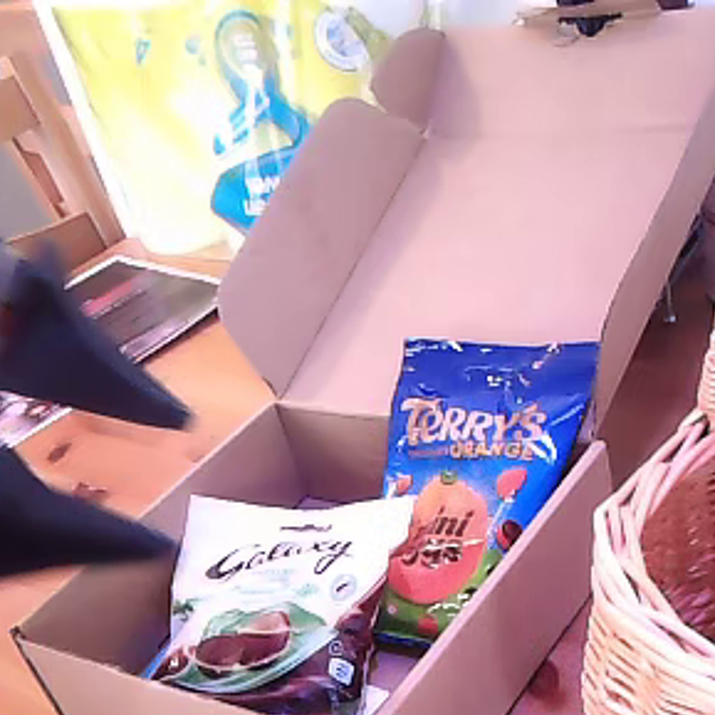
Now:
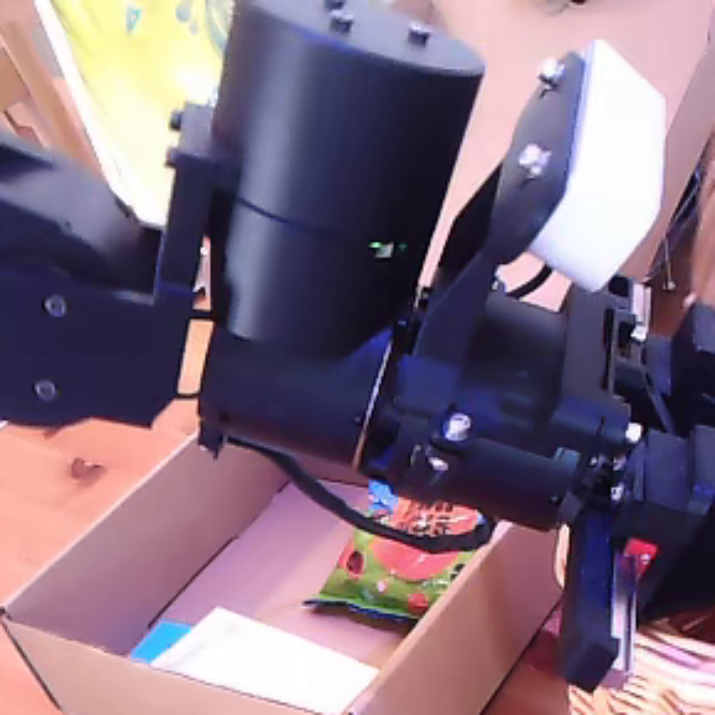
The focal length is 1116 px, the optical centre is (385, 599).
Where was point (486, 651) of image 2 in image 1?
[494, 678]
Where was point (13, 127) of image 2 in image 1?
[21, 154]
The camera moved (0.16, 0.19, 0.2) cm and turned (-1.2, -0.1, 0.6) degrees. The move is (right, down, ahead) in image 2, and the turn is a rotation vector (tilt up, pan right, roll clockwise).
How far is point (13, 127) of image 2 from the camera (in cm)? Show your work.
Match in image 1: (21, 154)
Lens distortion: small
With the camera's turn undone = (21, 154) rotated by (1.2, 0.1, -0.6) degrees = (15, 131)
Shift in y = 131 − 127 = 4 px, too small to triangulate
Depth by eye ≈ 106.4 cm
